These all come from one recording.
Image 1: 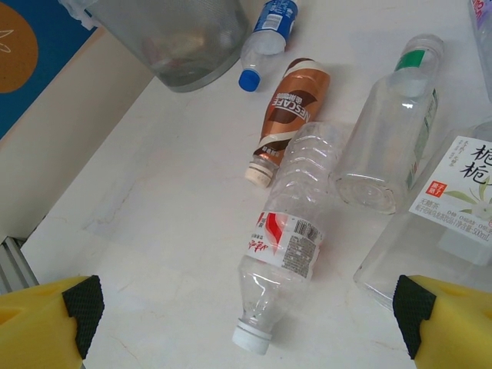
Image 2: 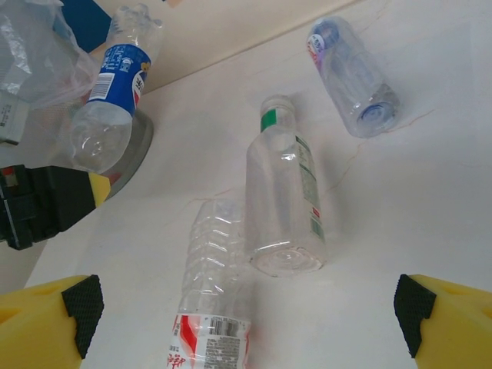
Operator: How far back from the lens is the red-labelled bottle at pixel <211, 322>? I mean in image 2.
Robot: around 237mm
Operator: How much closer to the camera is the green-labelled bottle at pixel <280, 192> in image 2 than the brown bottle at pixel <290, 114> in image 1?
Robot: 98mm
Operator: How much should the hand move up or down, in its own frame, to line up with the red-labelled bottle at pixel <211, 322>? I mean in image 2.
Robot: down 132mm
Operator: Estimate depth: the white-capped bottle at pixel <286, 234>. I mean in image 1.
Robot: around 262mm
